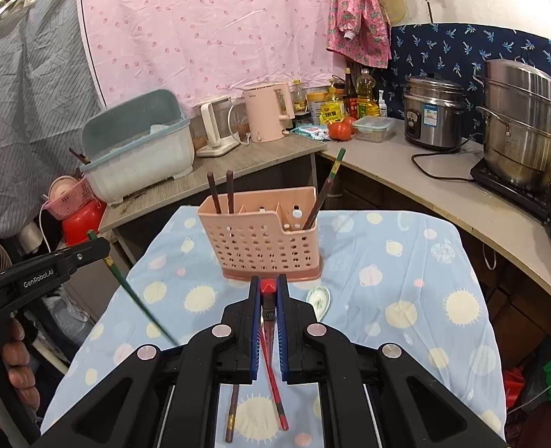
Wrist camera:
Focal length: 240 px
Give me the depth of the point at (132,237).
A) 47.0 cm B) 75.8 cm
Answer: B) 75.8 cm
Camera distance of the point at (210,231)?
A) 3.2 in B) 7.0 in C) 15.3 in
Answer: C) 15.3 in
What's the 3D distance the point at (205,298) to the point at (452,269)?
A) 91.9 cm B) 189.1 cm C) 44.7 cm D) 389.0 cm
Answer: C) 44.7 cm
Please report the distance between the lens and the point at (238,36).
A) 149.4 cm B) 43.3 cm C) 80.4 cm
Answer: C) 80.4 cm
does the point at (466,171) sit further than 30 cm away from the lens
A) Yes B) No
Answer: A) Yes
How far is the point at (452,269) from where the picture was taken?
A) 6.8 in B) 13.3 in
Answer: B) 13.3 in
